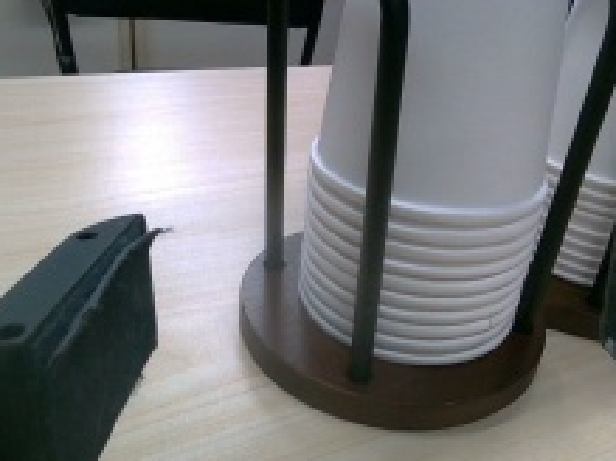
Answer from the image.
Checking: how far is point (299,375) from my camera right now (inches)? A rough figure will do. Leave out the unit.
7
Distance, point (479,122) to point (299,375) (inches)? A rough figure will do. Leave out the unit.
4
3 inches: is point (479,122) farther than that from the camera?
yes
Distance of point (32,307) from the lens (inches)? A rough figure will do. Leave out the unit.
3
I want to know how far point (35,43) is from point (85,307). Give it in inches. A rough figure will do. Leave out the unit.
60
